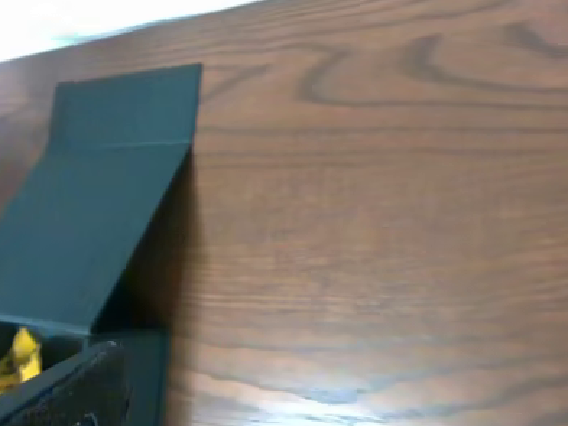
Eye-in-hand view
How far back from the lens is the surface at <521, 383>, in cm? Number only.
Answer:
27.8
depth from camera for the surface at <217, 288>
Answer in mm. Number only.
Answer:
404
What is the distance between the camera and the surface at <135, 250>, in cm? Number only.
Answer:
38.6
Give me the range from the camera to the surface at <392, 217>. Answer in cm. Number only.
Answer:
33.6
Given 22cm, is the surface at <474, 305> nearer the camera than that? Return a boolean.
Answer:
False
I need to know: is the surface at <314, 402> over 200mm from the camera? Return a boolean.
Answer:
True
